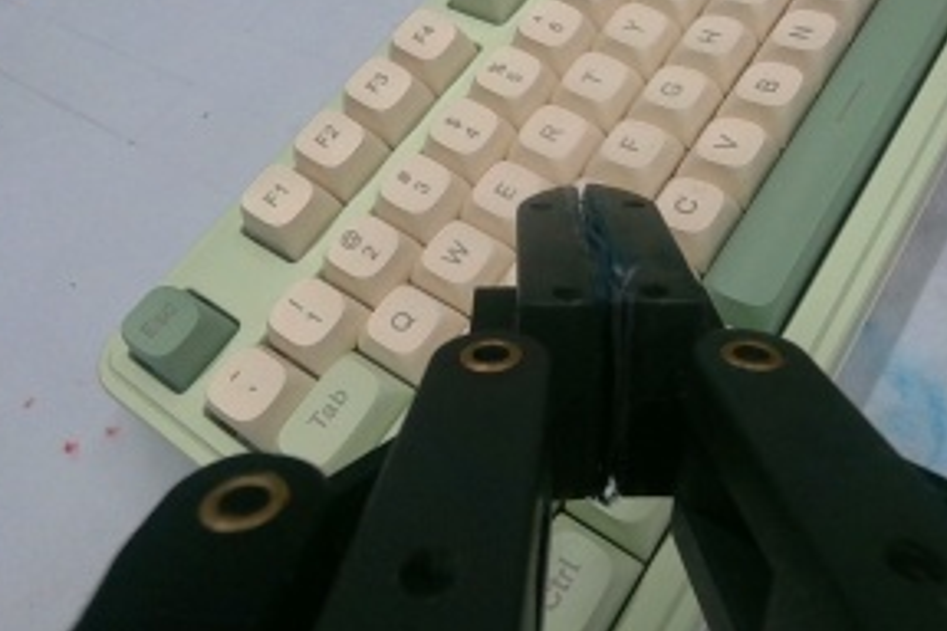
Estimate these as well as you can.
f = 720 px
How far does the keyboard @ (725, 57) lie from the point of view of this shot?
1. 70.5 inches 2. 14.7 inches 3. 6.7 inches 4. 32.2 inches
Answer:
3.
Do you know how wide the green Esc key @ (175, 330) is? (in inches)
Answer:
0.8 inches
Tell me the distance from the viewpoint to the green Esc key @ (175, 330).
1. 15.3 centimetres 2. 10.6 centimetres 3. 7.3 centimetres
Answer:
1.
